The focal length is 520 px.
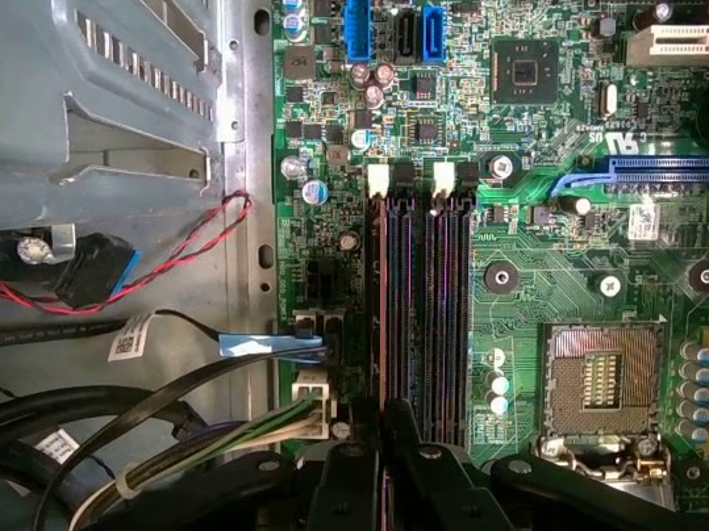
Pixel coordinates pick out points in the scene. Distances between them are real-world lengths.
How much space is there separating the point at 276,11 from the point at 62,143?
0.12 meters

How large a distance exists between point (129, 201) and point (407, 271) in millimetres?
99

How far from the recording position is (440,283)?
182 mm

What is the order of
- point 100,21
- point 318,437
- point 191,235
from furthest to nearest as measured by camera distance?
point 191,235 > point 318,437 > point 100,21

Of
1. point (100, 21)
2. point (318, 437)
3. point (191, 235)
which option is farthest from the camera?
point (191, 235)

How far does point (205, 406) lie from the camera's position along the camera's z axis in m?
0.20

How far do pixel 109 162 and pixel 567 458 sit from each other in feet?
0.66

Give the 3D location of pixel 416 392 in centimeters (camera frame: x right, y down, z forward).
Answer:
(2.1, 4.4, 18.1)

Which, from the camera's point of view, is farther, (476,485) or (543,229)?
(543,229)

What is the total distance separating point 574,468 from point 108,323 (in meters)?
0.18

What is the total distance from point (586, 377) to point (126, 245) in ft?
0.55

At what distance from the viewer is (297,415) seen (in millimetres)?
157

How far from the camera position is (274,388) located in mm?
198

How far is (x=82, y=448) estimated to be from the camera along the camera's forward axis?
15.4 centimetres

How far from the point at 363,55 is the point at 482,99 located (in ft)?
0.14

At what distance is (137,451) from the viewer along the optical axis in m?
0.20

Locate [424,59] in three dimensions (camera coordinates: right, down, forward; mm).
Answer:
(23, -68, 170)

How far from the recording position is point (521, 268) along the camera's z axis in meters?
0.19

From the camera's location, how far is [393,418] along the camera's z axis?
0.14 meters

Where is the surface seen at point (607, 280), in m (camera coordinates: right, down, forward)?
(0.089, 0.005, 0.185)

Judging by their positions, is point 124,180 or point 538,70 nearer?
point 124,180

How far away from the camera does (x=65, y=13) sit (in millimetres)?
77
